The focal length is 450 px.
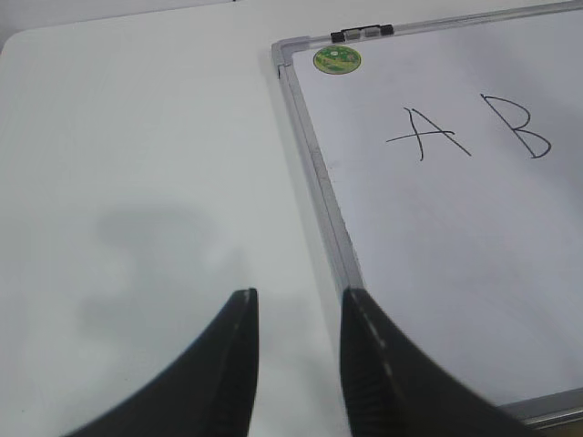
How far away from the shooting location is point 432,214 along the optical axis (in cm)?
37.1

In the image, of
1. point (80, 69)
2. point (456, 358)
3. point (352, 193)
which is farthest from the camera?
point (80, 69)

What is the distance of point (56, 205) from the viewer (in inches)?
15.54

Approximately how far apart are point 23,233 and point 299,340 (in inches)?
9.78

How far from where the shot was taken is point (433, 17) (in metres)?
0.55

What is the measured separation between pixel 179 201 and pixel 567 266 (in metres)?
0.31

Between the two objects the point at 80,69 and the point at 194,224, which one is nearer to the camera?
the point at 194,224

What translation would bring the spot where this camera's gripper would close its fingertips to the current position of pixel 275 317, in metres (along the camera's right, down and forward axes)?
(-0.014, 0.047, 0.205)

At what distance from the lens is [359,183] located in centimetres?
39.4

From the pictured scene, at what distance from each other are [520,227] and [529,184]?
0.05 m

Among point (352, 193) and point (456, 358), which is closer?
point (456, 358)

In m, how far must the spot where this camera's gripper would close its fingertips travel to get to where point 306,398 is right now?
0.19

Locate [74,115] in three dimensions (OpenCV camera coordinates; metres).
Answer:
(-0.225, -0.092, 0.467)

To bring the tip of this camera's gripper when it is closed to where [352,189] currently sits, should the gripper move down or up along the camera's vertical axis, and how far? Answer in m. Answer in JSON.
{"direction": "up", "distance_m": 0.047}

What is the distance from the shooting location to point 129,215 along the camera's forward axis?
38.5 cm

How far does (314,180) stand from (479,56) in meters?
0.25

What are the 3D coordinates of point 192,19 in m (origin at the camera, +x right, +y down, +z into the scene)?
(-0.125, -0.234, 0.572)

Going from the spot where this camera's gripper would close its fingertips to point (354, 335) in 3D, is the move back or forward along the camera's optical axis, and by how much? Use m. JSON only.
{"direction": "back", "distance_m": 0.022}

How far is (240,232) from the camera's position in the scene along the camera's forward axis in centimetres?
37.0

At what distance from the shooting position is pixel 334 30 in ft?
1.79

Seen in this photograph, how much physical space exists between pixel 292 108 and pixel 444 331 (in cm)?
25.7

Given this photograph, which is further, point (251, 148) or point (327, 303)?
point (251, 148)

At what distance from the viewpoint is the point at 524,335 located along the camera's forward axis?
309 millimetres

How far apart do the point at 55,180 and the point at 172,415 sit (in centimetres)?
40.3

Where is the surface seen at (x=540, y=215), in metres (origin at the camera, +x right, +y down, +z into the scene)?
(0.202, 0.009, 0.367)

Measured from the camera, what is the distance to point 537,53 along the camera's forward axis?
0.49m

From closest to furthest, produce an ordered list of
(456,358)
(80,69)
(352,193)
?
(456,358), (352,193), (80,69)
